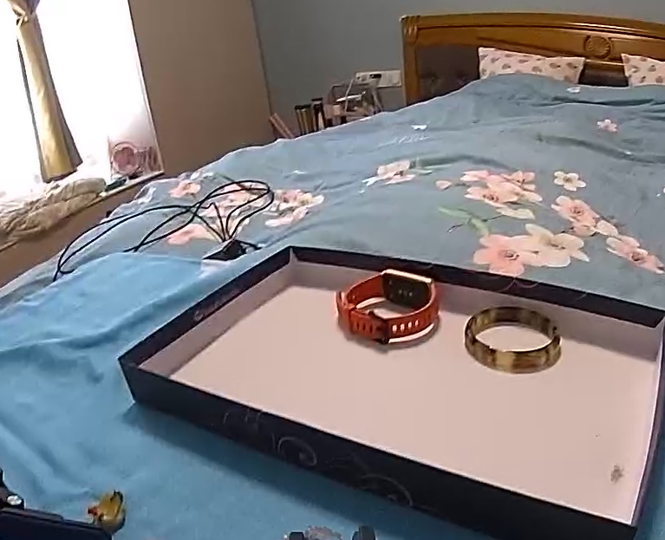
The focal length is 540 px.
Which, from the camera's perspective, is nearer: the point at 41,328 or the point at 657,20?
the point at 41,328

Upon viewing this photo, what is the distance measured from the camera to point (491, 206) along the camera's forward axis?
686 mm

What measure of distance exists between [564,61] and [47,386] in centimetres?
211.5

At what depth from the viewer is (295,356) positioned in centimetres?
34.1

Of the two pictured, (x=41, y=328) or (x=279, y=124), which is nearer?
(x=41, y=328)

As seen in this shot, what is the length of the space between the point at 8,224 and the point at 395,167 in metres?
1.740

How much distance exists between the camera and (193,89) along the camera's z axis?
8.648ft

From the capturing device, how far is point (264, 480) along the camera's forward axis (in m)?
0.242

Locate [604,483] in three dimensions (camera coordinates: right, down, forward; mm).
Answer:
(128, 91, 209)

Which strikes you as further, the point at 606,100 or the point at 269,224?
the point at 606,100

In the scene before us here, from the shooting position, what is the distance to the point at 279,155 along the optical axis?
4.539 feet

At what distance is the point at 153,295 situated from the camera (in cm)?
47.5

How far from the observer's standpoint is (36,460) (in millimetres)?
275

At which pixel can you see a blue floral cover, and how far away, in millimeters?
(628, 208), 826 millimeters

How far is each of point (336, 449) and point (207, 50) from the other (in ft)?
9.291

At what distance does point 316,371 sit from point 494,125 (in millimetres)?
1233

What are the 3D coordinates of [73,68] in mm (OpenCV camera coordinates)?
(-1258, -1099, 2345)

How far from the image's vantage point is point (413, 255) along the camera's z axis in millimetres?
609
